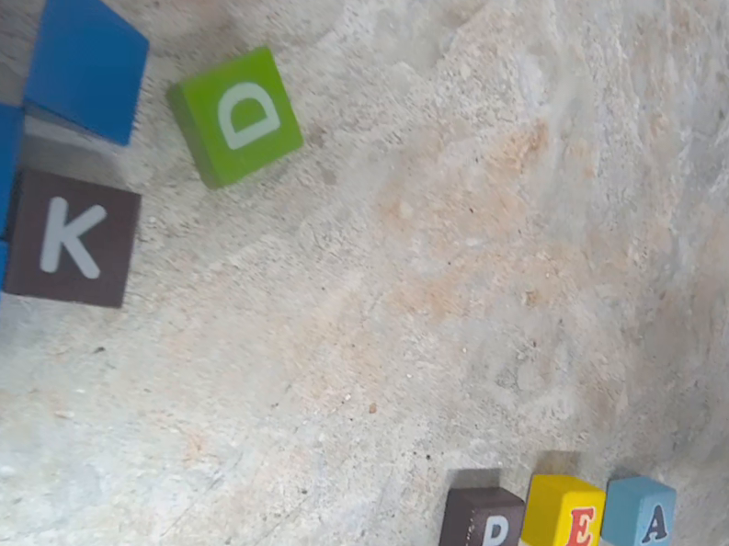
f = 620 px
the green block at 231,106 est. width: 3.1 centimetres.
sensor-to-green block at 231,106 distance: 17.1 centimetres.
